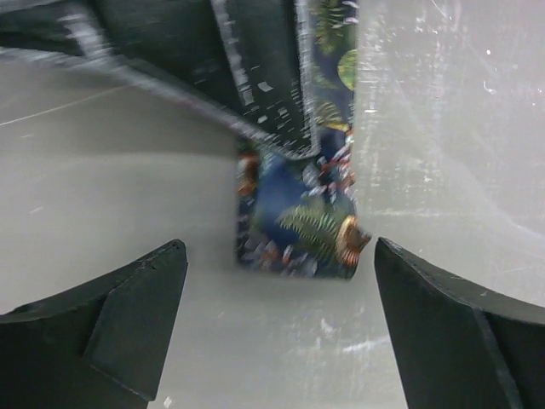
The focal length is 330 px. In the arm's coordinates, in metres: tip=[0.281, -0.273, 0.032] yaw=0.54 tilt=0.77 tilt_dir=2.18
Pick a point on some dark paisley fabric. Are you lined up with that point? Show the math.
Dark paisley fabric: pixel (298, 221)
Where the gripper would land if lowered vertically: (278, 247)
Gap right in the image ≈ 0.009 m
Gap up in the image ≈ 0.015 m
Image right, in the arm's axes = (cos(yaw), sin(yaw)) = (cos(0.54), sin(0.54)) = (0.858, 0.514)
Image up, in the arm's axes = (-sin(yaw), cos(yaw)) = (-0.514, 0.858)
Move = gap right * image right + gap up * image up = 0.009 * (0.858, 0.514) + 0.015 * (-0.514, 0.858) = (0.000, 0.017) m
Goal = tip + move = (0.281, -0.273) + (0.000, 0.017) = (0.281, -0.256) m
Distance to move = sqrt(0.000^2 + 0.017^2) = 0.017 m
Lined up (within 0.02 m)? 0.017 < 0.02, so yes
